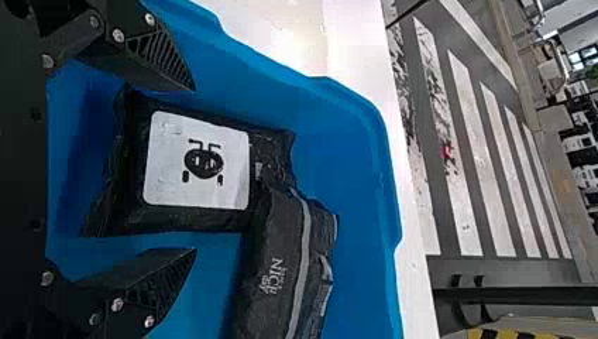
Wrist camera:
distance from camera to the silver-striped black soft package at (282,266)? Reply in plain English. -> Relative to the camera, the silver-striped black soft package at (282,266) sits at a depth of 19.1 cm.
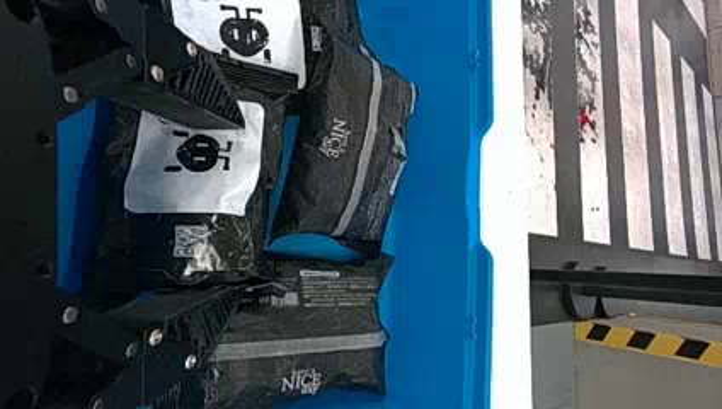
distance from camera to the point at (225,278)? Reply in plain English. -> Relative to the camera, the point at (225,278) sits at a depth of 16.4 cm.
